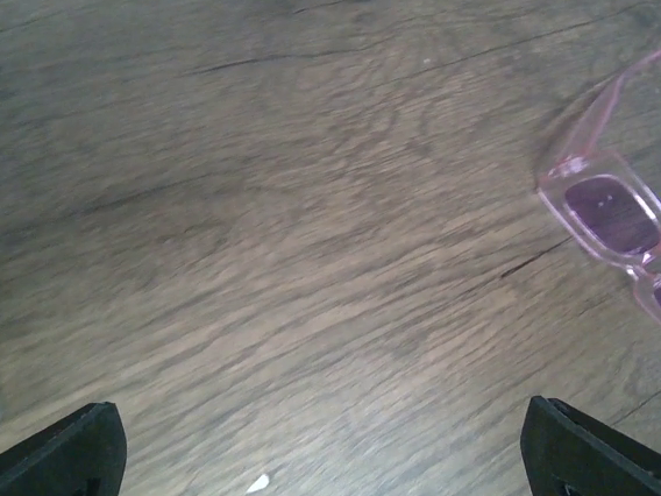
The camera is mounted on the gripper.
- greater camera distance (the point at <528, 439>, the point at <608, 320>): The point at <608, 320>
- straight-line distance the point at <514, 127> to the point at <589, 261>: 86 millimeters
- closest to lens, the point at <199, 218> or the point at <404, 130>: The point at <199, 218>
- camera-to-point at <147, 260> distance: 184 millimeters
